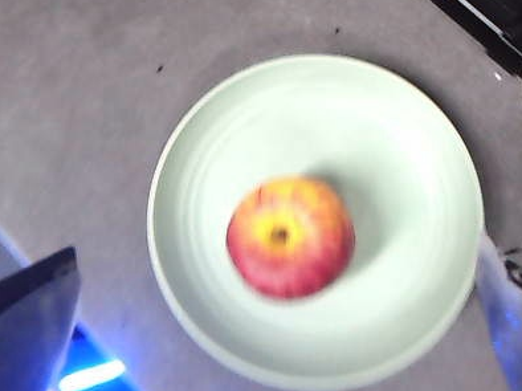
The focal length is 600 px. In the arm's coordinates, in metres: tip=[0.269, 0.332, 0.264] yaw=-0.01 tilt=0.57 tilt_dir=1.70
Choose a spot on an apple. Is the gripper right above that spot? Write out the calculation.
Apple: at (292, 239)
Spot straight below the gripper: (310, 267)
Error right in the picture: about -0.009 m
Error up in the picture: about 0.015 m
Picture right, in the arm's axes = (cos(yaw), sin(yaw)) = (cos(-0.01), sin(-0.01)) = (1.000, -0.010)
Picture up, in the arm's axes = (-sin(yaw), cos(yaw)) = (0.010, 1.000)
Move = error right * picture right + error up * picture up = -0.009 * (1.000, -0.010) + 0.015 * (0.010, 1.000) = (-0.009, 0.015) m
Target = tip + move = (0.269, 0.332) + (-0.009, 0.015) = (0.260, 0.347) m
Distance to move = sqrt((-0.009)^2 + 0.015^2) = 0.017 m
Lined up (within 0.02 m)? 0.017 < 0.02, so yes
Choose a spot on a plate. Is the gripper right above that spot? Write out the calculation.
Plate: at (406, 165)
Spot straight below the gripper: (310, 267)
Error right in the picture: about 0.057 m
Error up in the picture: about 0.064 m
Picture right, in the arm's axes = (cos(yaw), sin(yaw)) = (cos(-0.01), sin(-0.01)) = (1.000, -0.010)
Picture up, in the arm's axes = (-sin(yaw), cos(yaw)) = (0.010, 1.000)
Move = error right * picture right + error up * picture up = 0.057 * (1.000, -0.010) + 0.064 * (0.010, 1.000) = (0.058, 0.063) m
Target = tip + move = (0.269, 0.332) + (0.058, 0.063) = (0.327, 0.395) m
Distance to move = sqrt(0.058^2 + 0.063^2) = 0.086 m
Lined up (within 0.02 m)? 0.086 >= 0.02, so no
